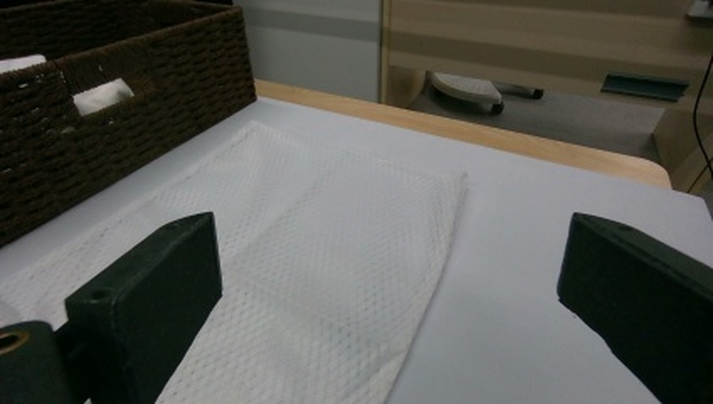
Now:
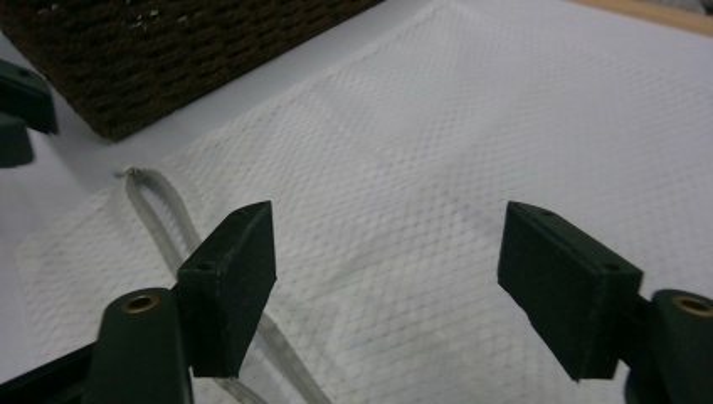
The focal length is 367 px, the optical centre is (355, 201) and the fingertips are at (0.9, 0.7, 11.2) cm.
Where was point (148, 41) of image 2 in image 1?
out of view
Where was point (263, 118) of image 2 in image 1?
[90, 241]
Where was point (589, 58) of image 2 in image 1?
[355, 157]
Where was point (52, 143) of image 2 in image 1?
out of view
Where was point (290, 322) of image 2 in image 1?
out of view
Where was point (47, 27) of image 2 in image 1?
out of view
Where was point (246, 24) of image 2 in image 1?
[74, 165]
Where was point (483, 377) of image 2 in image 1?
out of view
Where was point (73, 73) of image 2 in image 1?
out of view
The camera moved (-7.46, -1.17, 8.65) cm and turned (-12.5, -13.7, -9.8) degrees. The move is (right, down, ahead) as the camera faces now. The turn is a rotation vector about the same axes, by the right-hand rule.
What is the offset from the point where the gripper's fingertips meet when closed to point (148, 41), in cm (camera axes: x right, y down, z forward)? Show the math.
In image 1: out of view, so can't triangulate
Estimated depth ≈ 22.9 cm
Right of the camera ≈ -13.1 cm
Down from the camera ≈ -10.1 cm
From the fingertips = (right, down, depth) − fingertips = (-13.1, -10.1, 22.9) − (0.9, 0.7, 11.2) = (-14.0, -10.8, 11.7) cm
Between the fingers? no
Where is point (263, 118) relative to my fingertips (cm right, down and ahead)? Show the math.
In image 1: (90, 241)
Lens distortion: small
Without the rotation = (90, 241) rotated by (12.5, 13.7, 9.8) degrees = (207, 127)
Parallax in x = 207 − 263 = -56 px
Pixels from centre = 207 − 355 = -148 px
Depth = (focal length × move right − pixels from centre × move ahead) / parallax = (367 × (-7.46) − (-148) × 8.65) / (-56) = (-2737.82 − (-1280.2)) / (-56) = -1457.62 / (-56) = 26.0 cm
Right of the camera = (x − centre x) × depth / focal length = (263 − 355) × 26.0 / 367 = -6.5 cm
Down from the camera = (y − centre y) × depth / focal length = (118 − 201) × 26.0 / 367 = -5.9 cm
From the fingertips = (right, down, depth) − fingertips = (-6.5, -5.9, 26.0) − (0.9, 0.7, 11.2) = (-7.4, -6.6, 14.8) cm
Between the fingers? no
